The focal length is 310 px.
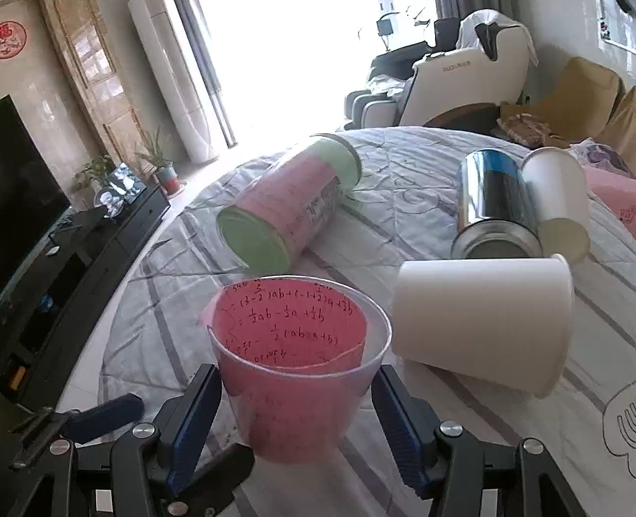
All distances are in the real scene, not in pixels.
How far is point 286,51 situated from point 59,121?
81.94 inches

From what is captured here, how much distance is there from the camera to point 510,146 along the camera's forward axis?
34.8 cm

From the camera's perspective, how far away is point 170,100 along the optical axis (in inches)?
82.08

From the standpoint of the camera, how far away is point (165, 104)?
223.1 cm

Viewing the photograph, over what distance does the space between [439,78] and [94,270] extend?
2.02 meters

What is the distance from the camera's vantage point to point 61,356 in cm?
98.2

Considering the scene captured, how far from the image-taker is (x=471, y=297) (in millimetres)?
122

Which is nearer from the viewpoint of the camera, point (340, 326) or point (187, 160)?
point (340, 326)

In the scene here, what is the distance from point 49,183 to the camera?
1096 mm

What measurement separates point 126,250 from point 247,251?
5.376 ft

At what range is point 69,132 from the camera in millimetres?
1363

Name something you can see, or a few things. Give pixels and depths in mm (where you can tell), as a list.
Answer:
- round table (564, 442)
- pink-lined clear cup (297, 371)
- green-ended canister (285, 222): 205 mm
- blue-and-silver can (496, 213): 163 mm
- white paper cup (483, 324): 116 mm

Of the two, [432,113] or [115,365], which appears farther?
[432,113]

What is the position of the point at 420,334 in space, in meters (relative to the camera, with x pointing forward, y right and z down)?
(0.136, 0.049, 0.035)

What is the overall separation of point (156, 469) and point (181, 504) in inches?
1.24

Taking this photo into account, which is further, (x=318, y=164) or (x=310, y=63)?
(x=310, y=63)

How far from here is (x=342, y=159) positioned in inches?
10.16

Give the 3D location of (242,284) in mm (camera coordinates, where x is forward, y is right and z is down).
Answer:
(131, -33, 11)
